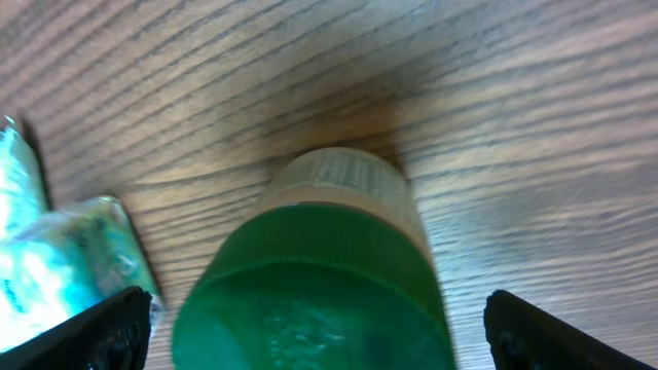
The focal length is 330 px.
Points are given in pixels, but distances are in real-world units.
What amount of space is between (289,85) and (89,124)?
96mm

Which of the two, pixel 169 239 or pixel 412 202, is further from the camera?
pixel 169 239

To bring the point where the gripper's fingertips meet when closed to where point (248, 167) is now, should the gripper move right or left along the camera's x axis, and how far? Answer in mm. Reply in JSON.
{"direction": "left", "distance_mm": 35}

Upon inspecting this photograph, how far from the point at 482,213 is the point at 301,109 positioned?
0.089m

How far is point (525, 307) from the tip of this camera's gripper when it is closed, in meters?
0.051

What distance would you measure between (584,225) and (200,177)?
169 mm

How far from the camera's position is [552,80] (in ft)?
0.398

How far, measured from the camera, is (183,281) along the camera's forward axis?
0.178 m

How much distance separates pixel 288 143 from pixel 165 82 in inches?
2.28

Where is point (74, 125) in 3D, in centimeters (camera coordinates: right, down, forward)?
(-11.6, -2.7, 15.3)

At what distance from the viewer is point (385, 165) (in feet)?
0.441

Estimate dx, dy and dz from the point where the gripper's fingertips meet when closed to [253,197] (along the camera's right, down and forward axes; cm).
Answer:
(-3.3, -2.8, 5.9)

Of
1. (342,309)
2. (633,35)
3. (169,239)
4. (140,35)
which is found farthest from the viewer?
(169,239)

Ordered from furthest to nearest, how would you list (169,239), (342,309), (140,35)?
(169,239)
(140,35)
(342,309)

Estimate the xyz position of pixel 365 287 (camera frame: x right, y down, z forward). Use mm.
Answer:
(8, 21, 69)

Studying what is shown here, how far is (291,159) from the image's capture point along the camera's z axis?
0.146m

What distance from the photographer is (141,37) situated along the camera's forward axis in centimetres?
13.4

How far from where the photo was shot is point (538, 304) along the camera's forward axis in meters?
0.156

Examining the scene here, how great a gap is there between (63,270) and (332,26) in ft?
0.454

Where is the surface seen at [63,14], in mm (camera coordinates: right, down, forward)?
(-108, -69, 135)

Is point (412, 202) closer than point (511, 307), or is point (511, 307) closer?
point (511, 307)

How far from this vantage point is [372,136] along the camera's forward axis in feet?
0.450

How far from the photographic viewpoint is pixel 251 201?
0.509ft

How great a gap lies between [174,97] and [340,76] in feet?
0.235

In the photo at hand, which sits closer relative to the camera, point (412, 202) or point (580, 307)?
point (412, 202)

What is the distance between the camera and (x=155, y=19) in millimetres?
131

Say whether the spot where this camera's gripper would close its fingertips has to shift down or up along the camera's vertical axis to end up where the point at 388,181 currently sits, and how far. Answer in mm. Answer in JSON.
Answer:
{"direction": "up", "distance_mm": 36}
